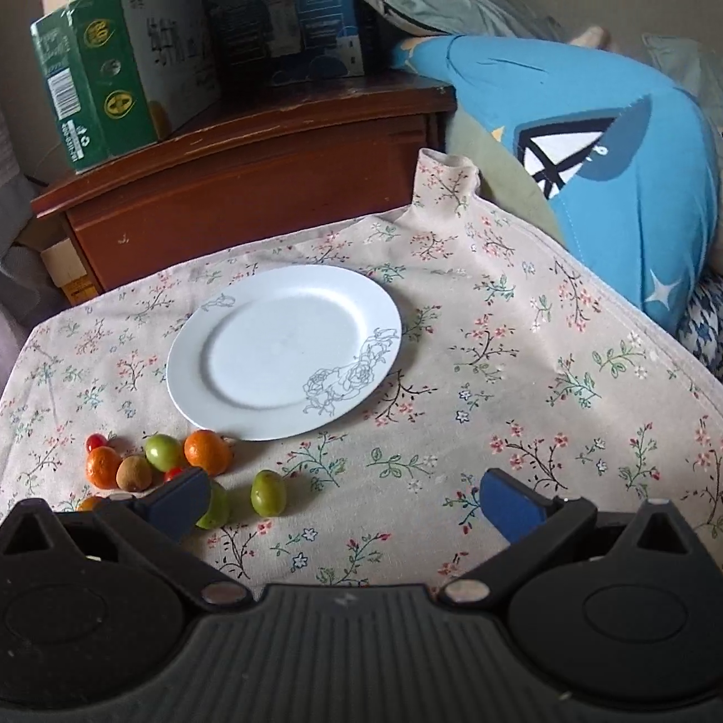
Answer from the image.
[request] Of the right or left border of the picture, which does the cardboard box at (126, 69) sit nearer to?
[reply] Left.
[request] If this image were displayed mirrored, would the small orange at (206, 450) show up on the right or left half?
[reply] Right.
